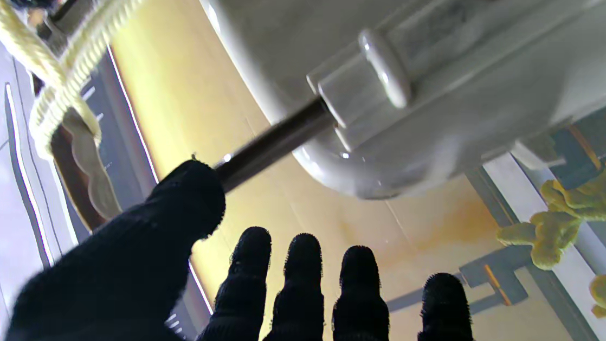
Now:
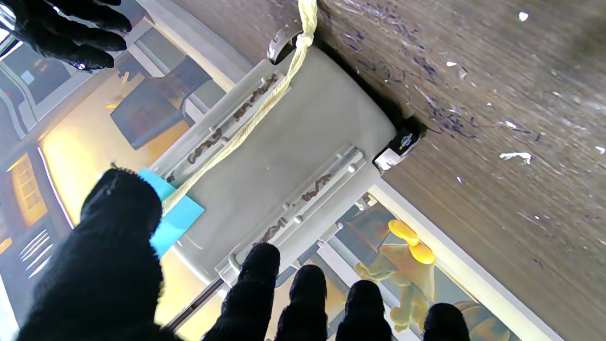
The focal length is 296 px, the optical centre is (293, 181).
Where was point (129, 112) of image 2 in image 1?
out of view
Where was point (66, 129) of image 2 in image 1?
out of view
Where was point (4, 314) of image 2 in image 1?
[42, 156]
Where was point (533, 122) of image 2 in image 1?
out of view
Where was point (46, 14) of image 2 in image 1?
out of view
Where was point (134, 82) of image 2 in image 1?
out of view
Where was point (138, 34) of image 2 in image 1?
out of view
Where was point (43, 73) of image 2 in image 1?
out of view
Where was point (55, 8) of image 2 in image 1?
out of view
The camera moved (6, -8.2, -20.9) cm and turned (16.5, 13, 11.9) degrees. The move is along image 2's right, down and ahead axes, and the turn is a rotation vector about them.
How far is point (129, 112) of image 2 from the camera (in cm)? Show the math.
In image 1: out of view, so can't triangulate
Estimated depth ≈ 75.5 cm
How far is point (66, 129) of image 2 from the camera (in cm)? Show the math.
In image 1: out of view, so can't triangulate
Estimated depth ≈ 77.0 cm
